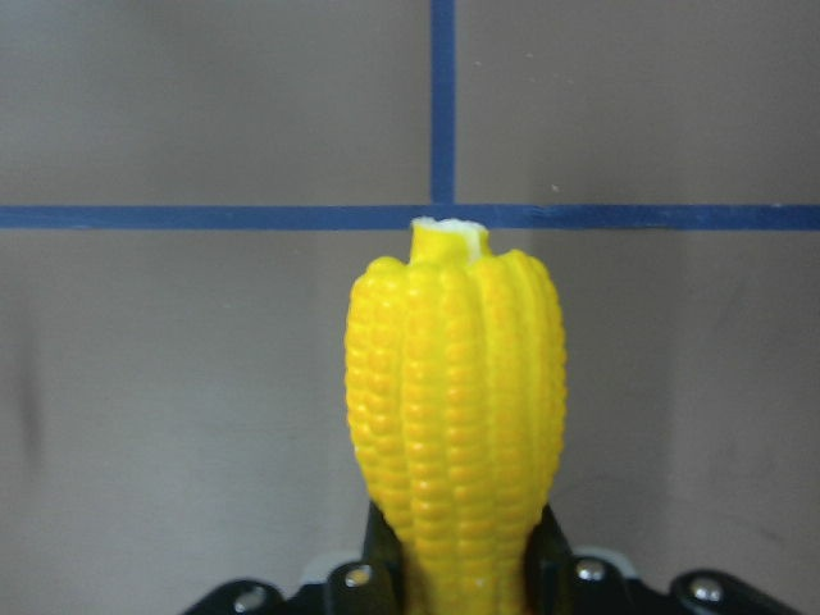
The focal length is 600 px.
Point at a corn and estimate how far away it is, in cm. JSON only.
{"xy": [454, 338], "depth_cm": 12.7}
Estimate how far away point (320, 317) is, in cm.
24.5
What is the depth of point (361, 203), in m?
0.243
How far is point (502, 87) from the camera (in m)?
0.236
